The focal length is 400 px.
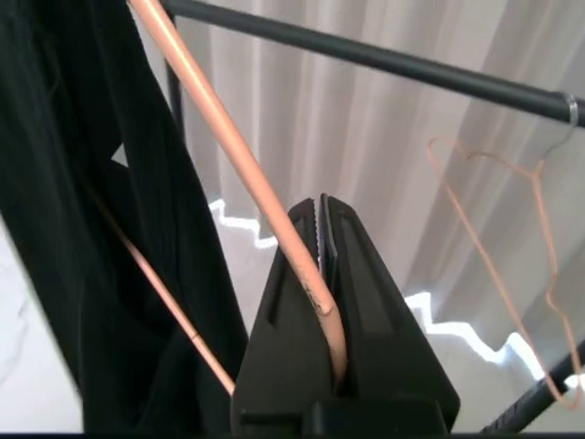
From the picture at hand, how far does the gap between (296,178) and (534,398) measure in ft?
3.15

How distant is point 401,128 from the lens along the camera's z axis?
1074 mm

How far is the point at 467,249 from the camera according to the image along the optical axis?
116.5 centimetres

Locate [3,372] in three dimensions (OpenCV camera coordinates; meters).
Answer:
(-0.940, 0.497, 1.246)

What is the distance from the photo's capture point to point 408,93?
3.298ft

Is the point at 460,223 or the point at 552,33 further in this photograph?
the point at 460,223

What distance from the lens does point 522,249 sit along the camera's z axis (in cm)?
107.0

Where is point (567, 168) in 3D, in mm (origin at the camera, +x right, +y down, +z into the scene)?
(624, -115, 902)

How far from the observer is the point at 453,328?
4.453ft

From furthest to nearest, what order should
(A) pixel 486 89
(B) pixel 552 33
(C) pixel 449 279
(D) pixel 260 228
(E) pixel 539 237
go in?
(D) pixel 260 228, (C) pixel 449 279, (E) pixel 539 237, (B) pixel 552 33, (A) pixel 486 89

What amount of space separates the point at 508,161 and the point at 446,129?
0.17m

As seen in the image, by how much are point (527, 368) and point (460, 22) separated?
1076mm

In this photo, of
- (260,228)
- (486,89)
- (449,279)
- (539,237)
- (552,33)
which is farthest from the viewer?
(260,228)

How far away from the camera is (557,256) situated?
1.03m

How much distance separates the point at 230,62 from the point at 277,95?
0.607ft

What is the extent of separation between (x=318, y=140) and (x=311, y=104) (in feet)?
0.39

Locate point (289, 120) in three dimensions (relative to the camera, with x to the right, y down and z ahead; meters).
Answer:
(-0.011, -0.317, 1.263)

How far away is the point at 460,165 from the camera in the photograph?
3.403 ft

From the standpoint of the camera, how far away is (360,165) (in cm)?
121.3

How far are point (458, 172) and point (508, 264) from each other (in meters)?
0.30

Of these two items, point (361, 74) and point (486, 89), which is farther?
point (361, 74)

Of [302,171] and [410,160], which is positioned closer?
[410,160]

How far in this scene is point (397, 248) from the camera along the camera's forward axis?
4.288ft
